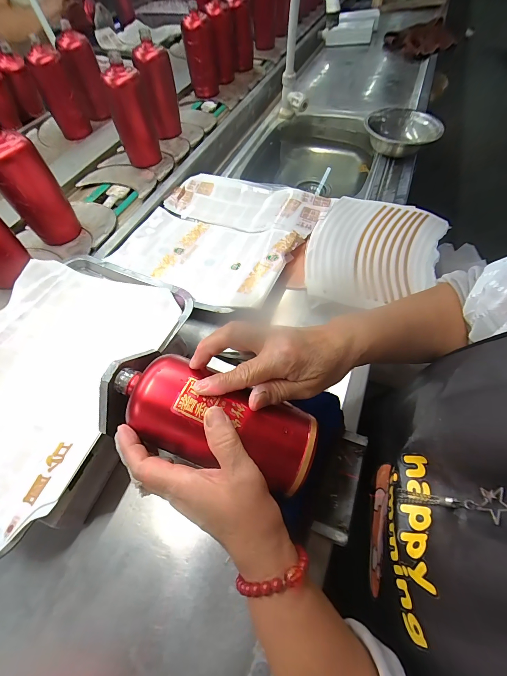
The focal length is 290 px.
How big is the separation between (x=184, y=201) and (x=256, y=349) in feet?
1.65

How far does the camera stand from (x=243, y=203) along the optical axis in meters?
0.61

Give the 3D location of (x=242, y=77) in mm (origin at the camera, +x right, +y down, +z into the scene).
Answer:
(-39, -912, 1020)

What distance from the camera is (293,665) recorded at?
0.597ft

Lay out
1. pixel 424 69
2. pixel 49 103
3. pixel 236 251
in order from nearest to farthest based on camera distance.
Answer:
pixel 236 251, pixel 49 103, pixel 424 69

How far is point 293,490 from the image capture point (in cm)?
24.4

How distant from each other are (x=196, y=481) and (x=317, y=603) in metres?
0.12

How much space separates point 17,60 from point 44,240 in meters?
0.64

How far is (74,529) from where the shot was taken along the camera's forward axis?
32.1 centimetres

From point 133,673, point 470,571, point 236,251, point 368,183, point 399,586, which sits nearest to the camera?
point 470,571

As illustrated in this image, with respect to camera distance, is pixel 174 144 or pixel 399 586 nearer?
pixel 399 586

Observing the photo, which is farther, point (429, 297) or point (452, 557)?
point (429, 297)

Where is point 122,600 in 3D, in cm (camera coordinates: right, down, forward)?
(-12.9, 25.8, 28.6)

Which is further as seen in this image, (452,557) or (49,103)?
(49,103)

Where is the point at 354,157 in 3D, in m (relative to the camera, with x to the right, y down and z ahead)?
(0.270, -0.485, 0.781)

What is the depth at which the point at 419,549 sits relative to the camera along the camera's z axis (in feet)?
0.67

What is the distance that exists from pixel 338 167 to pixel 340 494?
77.5cm

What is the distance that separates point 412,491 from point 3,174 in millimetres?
661

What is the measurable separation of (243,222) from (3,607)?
2.032 ft

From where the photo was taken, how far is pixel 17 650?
0.900ft

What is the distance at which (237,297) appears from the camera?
0.45 meters

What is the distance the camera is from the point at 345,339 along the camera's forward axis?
0.27 m

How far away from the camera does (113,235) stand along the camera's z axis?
53.9 cm
